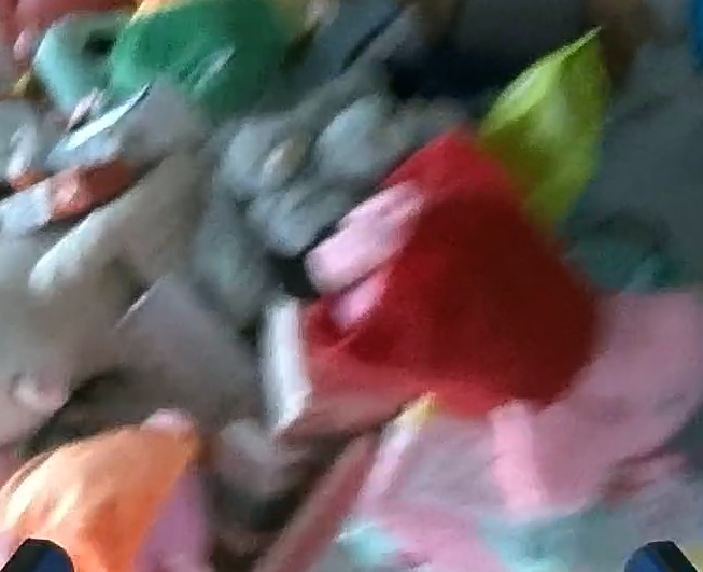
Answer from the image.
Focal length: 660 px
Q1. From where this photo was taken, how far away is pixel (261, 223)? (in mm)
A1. 360 mm.

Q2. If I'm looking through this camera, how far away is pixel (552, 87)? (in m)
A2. 0.348 m.

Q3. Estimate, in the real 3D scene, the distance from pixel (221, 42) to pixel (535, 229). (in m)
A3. 0.224 m.

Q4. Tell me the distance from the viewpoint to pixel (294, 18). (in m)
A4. 0.422 m.

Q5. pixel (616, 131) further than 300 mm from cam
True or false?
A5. True.

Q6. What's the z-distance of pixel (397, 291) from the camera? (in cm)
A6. 24.5 cm.

